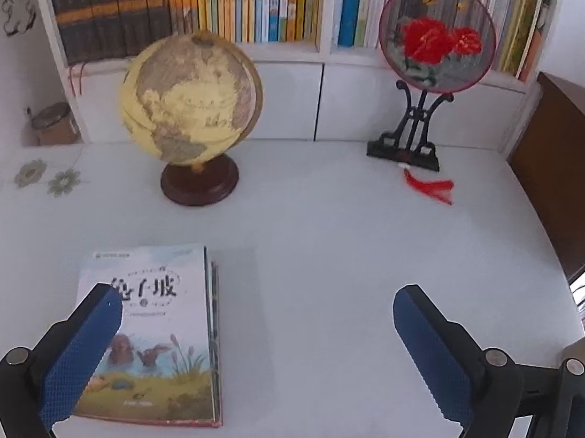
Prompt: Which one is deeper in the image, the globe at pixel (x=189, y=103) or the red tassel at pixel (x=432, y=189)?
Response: red tassel

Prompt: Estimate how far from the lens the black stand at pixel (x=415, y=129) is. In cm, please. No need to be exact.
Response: 58

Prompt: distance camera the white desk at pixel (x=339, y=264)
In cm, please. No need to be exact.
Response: 46

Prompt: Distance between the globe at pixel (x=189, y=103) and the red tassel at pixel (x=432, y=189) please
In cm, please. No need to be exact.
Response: 47

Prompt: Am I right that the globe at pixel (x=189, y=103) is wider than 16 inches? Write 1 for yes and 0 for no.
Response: 0

